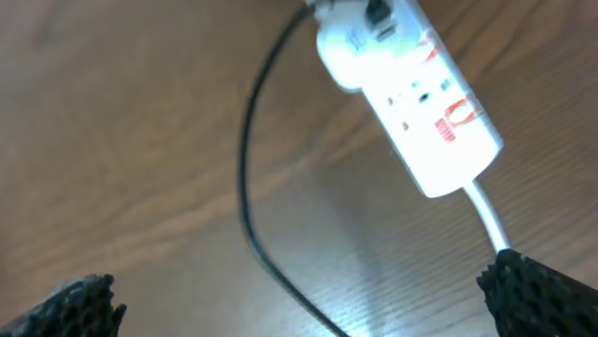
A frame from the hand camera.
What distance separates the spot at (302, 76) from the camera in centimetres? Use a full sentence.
From where the picture was taken, the spot at (302, 76) is about 32.3 cm away.

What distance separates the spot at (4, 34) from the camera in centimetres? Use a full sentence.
From where the picture was taken, the spot at (4, 34) is about 36.8 cm away.

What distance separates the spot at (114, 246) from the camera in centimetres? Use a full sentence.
From where the picture was taken, the spot at (114, 246) is about 35.7 cm away.

